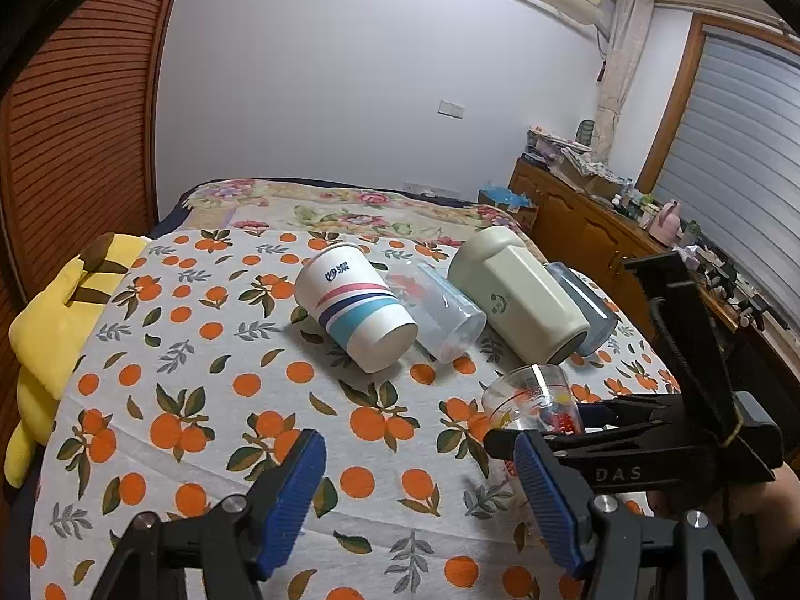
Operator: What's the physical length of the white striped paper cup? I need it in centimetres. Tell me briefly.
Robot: Physically, the white striped paper cup is about 10.0 cm in length.
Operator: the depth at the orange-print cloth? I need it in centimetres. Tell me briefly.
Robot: In this image, the depth of the orange-print cloth is roughly 15.4 cm.
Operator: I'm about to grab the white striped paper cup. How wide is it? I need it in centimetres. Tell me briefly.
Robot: Edge to edge, the white striped paper cup spans 5.5 cm.
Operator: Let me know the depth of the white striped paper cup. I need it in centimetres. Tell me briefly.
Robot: The white striped paper cup has a depth from the camera of 23.5 cm.
